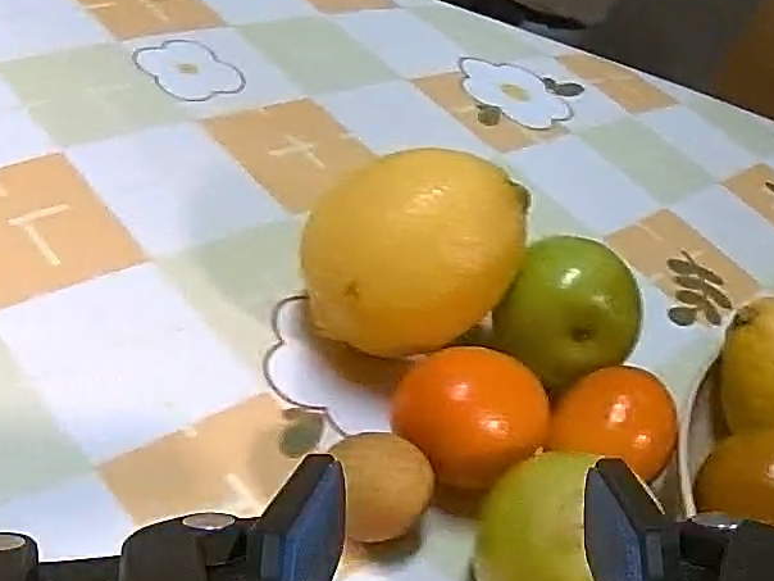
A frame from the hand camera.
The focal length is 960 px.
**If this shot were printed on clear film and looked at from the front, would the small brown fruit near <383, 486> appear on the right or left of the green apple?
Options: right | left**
left

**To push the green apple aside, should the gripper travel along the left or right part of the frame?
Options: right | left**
right

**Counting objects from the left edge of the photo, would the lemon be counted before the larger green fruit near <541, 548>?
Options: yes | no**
yes

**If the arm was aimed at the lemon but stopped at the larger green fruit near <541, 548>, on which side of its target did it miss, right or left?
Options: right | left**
right

